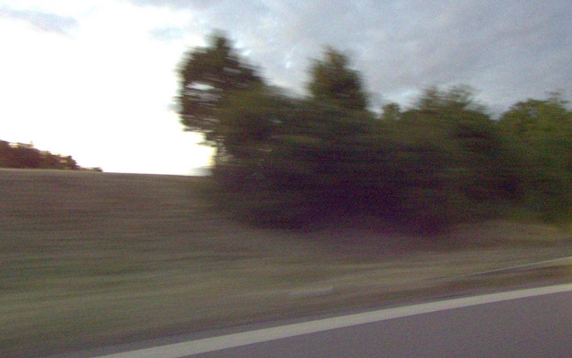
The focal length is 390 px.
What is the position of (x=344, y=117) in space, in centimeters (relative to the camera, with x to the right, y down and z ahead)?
(164, -164, 1096)

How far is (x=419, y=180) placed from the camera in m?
11.2

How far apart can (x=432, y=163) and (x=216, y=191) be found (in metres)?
6.27

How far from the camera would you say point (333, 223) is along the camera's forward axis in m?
10.9

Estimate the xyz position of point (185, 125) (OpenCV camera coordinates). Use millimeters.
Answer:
(-4623, -2352, 17889)

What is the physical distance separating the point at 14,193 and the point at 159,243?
3.49 metres

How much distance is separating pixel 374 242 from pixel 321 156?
8.70ft

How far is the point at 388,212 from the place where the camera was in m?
12.7

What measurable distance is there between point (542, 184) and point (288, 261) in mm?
12930

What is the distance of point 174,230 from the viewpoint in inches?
344

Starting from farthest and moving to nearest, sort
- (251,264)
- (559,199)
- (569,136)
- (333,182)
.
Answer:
(569,136) > (559,199) > (333,182) > (251,264)

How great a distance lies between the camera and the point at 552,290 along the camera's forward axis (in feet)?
20.1

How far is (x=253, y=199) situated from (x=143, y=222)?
2826mm

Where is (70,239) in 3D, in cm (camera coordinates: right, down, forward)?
(-417, 112, 736)

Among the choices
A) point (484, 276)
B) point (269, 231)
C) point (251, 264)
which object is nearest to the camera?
point (484, 276)

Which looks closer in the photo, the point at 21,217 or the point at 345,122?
the point at 21,217

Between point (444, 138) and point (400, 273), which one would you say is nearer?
point (400, 273)

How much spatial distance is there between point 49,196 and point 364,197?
8936 mm

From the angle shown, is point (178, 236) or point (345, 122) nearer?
point (178, 236)

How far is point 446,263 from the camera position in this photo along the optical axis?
822 cm

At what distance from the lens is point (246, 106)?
11.9 m

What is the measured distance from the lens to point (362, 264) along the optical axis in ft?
26.4

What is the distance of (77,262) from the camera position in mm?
6564
